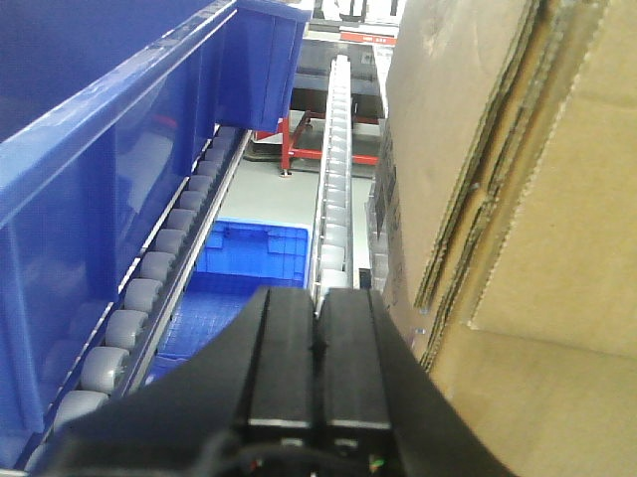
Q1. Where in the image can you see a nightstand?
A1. Not in frame.

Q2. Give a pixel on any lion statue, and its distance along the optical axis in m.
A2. No lion statue visible.

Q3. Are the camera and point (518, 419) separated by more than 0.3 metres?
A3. No.

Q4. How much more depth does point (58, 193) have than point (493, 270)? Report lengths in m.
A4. 0.067

